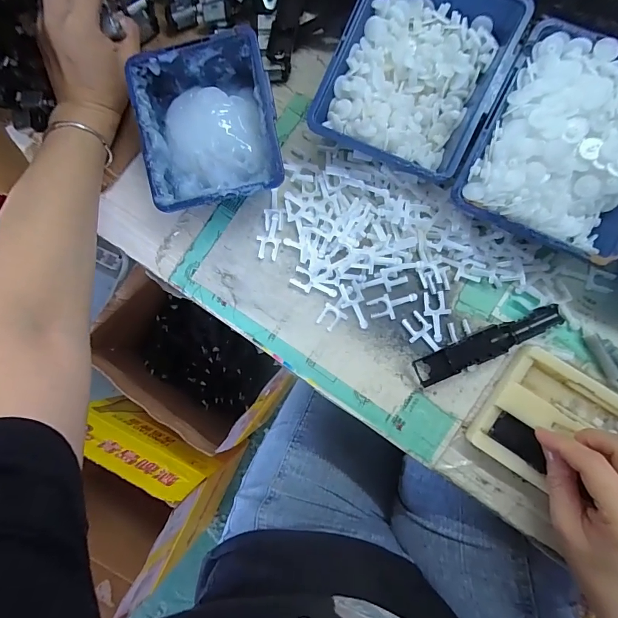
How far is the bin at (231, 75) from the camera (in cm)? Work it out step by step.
Opposite edges: (184, 43), (221, 200)
Physical span ≈ 13.7 cm
Span in the image = √((221 − 184)² + (200 − 43)²) = 161 px
Focal length ≈ 390 px
Depth = focal length × physical span / span in the image = 390 × 13.7 / 161 = 33.2 cm
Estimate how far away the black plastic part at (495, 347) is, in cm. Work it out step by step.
Opposite edges: (416, 375), (559, 312)
Physical span ≈ 12.5 cm
Span in the image = √((559 − 416)² + (375 − 312)²) = 156 px
Depth = focal length × physical span / span in the image = 390 × 12.5 / 156 = 31.2 cm
